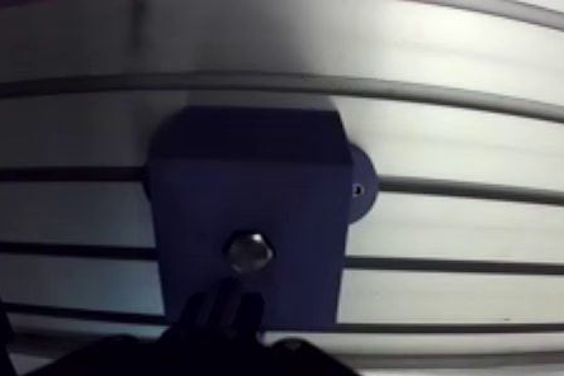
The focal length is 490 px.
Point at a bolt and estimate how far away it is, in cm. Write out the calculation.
Location: (249, 252)
Endpoints: (224, 252), (273, 252)
Span in pixels = 273 − 224 = 49 px
True span ≈ 1.8 cm
Distance from the camera = focal length × true span ÷ span in pixels = 490 × 1.8 ÷ 49 = 18.0 cm
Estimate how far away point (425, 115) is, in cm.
23.1
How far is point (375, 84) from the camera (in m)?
0.229
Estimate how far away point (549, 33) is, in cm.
20.7
